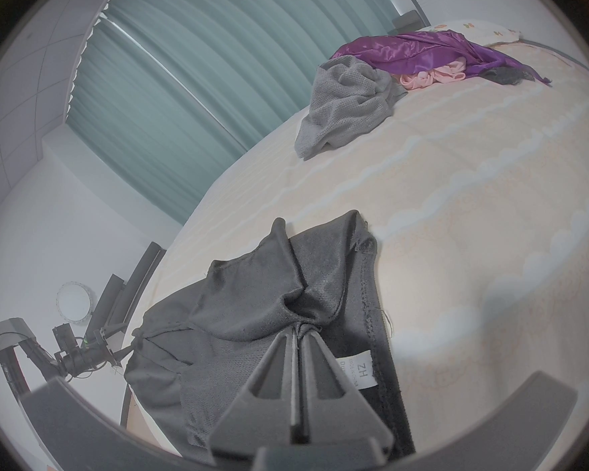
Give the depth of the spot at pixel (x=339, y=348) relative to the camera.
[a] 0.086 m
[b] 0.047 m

[a] 0.086 m

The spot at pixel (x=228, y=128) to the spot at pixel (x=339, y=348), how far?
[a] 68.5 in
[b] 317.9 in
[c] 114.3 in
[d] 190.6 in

[a] 68.5 in

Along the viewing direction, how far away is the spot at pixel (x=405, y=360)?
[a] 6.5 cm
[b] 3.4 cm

[a] 6.5 cm

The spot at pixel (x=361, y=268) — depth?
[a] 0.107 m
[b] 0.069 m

[a] 0.107 m

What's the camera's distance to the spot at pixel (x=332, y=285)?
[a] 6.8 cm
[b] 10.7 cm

[b] 10.7 cm

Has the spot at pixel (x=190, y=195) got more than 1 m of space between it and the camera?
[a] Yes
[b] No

[a] Yes

